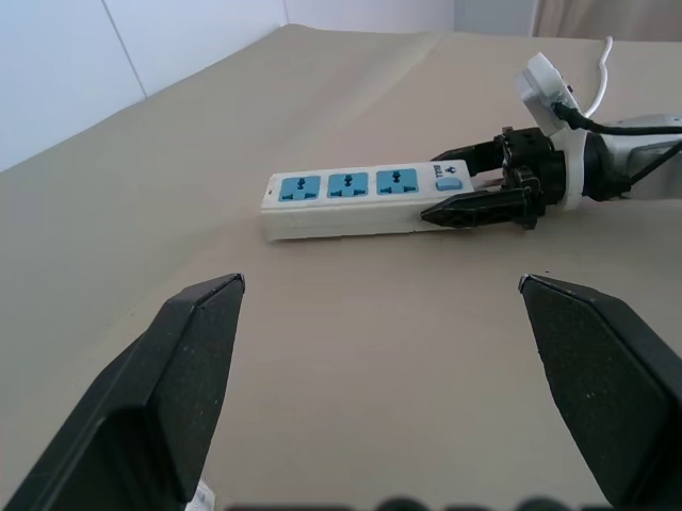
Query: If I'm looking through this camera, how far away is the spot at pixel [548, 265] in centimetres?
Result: 30.7
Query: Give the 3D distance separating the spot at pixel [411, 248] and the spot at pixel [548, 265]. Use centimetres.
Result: 10.1
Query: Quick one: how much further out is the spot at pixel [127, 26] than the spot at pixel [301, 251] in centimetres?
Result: 31.0
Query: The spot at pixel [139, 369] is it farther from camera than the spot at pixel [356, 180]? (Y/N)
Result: N
